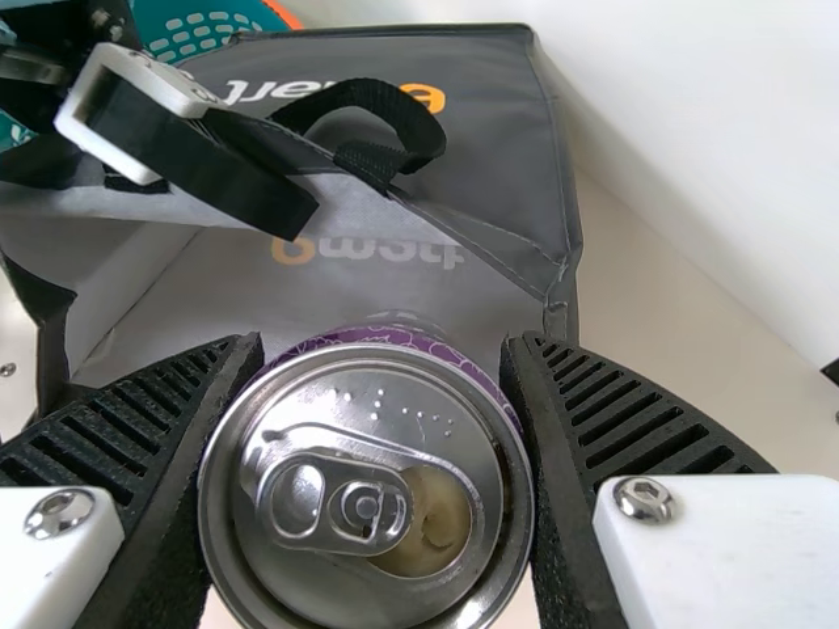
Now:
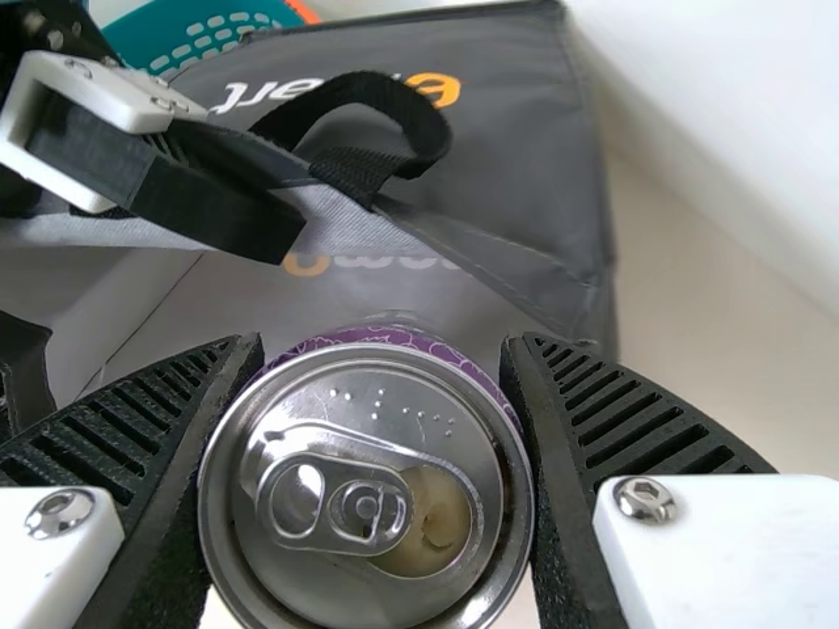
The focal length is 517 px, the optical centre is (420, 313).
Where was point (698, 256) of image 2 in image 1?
[645, 262]
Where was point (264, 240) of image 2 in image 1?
[286, 218]
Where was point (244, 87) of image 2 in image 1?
[245, 84]
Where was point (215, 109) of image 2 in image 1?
[225, 102]
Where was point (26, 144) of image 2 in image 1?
[87, 121]
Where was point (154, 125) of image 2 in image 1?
[198, 111]
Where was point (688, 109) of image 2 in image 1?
[641, 131]
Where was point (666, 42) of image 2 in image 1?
[623, 72]
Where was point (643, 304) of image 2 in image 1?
[597, 303]
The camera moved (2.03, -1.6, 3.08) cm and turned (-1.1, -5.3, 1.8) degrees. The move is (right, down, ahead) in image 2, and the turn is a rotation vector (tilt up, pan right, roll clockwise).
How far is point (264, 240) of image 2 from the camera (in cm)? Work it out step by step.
Match in image 1: (286, 218)
Lens distortion: small
Without the rotation = (286, 218) rotated by (1.1, 5.3, -1.8) degrees = (333, 213)
Disparity in x = 333 - 264 = 69 px
Pixels from centre = 333 - 420 = -87 px
Depth = (focal length · move right - pixels from centre · move ahead) / disparity = (517 · 2.03 - (-87) · 3.08) / 69 = (1049.51 - (-267.96)) / 69 = 1317.47 / 69 = 19.1 cm
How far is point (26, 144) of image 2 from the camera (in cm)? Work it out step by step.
Match in image 1: (87, 121)
Lens distortion: small
Without the rotation = (87, 121) rotated by (1.1, 5.3, -1.8) degrees = (143, 130)
Disparity in x = 143 - 26 = 117 px
Pixels from centre = 143 - 420 = -277 px
Depth = (focal length · move right - pixels from centre · move ahead) / disparity = (517 · 2.03 - (-277) · 3.08) / 117 = (1049.51 - (-853.16)) / 117 = 1902.67 / 117 = 16.3 cm
